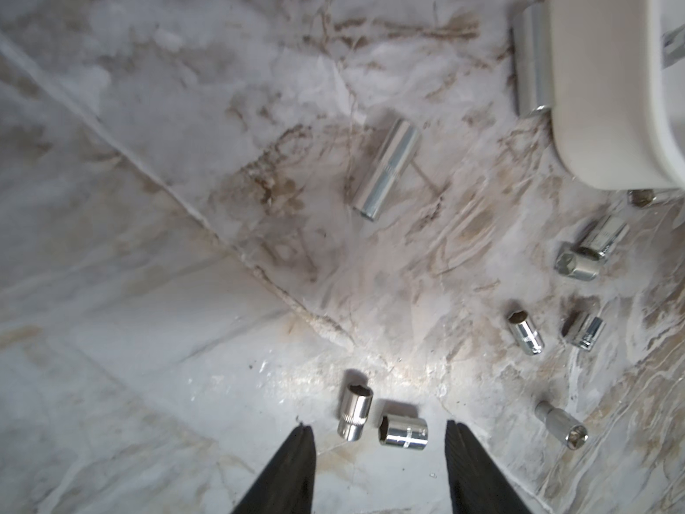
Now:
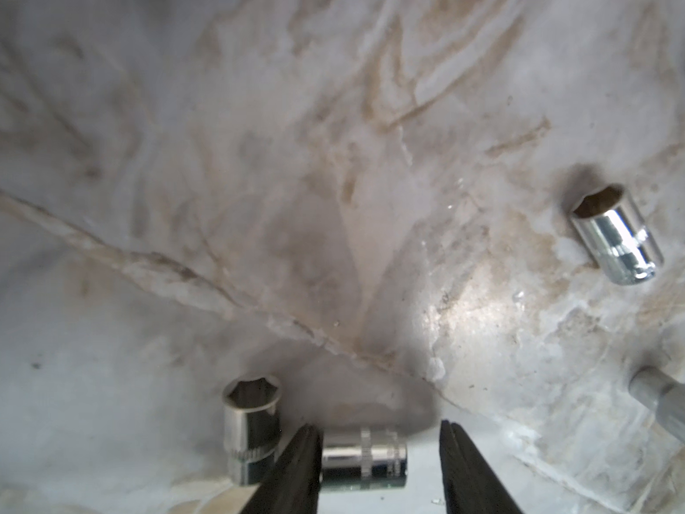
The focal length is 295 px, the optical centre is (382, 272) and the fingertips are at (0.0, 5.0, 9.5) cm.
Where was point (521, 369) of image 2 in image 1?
[482, 395]
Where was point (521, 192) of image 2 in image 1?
[487, 308]
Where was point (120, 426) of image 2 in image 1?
[278, 406]
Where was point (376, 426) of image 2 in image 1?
[412, 417]
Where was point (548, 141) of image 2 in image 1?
[499, 288]
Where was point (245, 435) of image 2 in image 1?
[359, 410]
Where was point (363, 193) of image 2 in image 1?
[422, 300]
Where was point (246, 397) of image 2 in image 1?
[358, 391]
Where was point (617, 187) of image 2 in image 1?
[525, 312]
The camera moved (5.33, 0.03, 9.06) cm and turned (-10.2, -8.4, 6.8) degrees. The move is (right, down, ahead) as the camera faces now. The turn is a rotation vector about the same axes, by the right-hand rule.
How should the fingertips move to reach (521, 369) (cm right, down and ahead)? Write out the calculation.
In image 1: (482, 395)
Lens distortion: small, but non-square pixels can throw off triangulation
Depth: about 10.0 cm
Right of the camera: about 4.7 cm
Down from the camera: about 3.1 cm
Offset = (right, down, depth) - fingertips = (4.7, 3.1, 10.0) - (0.0, 5.0, 9.5) = (4.7, -1.9, 0.5) cm
Between the fingers? maybe
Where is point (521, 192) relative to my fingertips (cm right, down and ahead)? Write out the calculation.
In image 1: (487, 308)
Lens distortion: small, but non-square pixels can throw off triangulation
Depth: about 8.3 cm
Right of the camera = (x - centre x) * depth / focal length = (521 - 382) * 8.3 / 295 = 3.9 cm
Down from the camera = (y - centre y) * depth / focal length = (192 - 272) * 8.3 / 295 = -2.3 cm
Offset = (right, down, depth) - fingertips = (3.9, -2.3, 8.3) - (0.0, 5.0, 9.5) = (3.9, -7.3, -1.2) cm
Between the fingers? no
